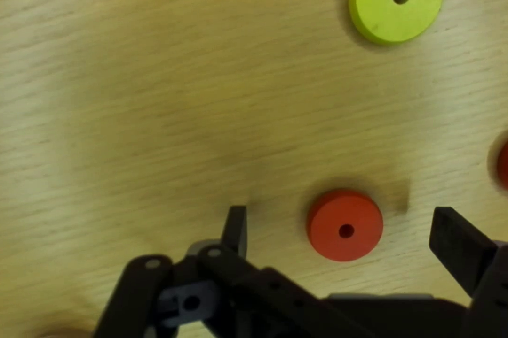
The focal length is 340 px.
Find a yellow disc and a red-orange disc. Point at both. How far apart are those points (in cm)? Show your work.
Yellow disc: at (392, 21), depth ≈ 13.8 cm
Red-orange disc: at (345, 216), depth ≈ 16.4 cm
Offset in the image plane ≈ 8.2 cm
Depth offset = 16.4 - 13.8 = 2.6 cm
Straight-line distance = √(offset in the image plane² + depth offset²) = √(8.2² + 2.6²) = 8.6 cm
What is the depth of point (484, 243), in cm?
12.5
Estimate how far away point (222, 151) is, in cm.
16.0
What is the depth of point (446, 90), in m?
0.158
